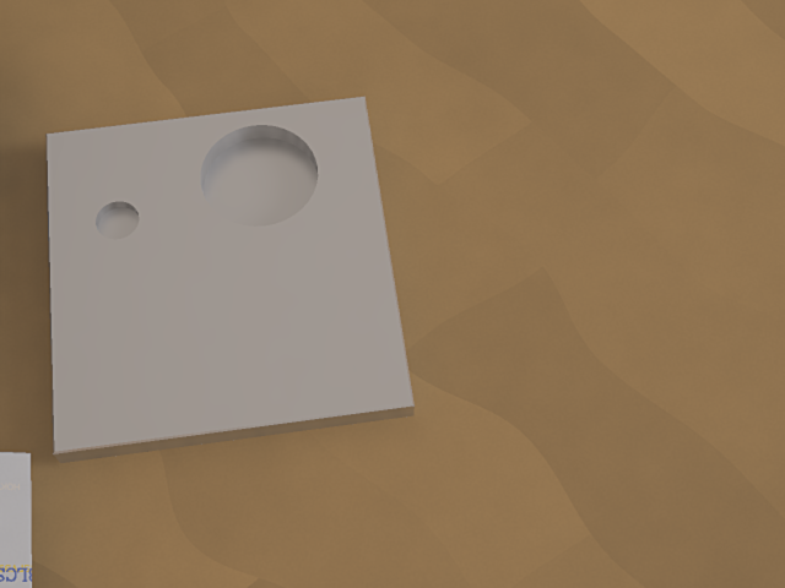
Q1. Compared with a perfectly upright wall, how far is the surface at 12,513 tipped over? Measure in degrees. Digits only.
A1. 59

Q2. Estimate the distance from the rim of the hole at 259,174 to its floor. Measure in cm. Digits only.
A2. 0.7

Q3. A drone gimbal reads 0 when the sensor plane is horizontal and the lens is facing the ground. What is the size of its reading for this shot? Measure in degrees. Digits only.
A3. 25

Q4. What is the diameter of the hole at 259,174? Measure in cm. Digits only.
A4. 3.5

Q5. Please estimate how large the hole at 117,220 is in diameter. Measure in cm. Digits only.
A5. 1.3

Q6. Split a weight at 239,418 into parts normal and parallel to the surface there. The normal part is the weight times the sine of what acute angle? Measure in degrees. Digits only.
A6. 90

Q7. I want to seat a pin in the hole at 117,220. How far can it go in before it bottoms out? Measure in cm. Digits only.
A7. 0.4

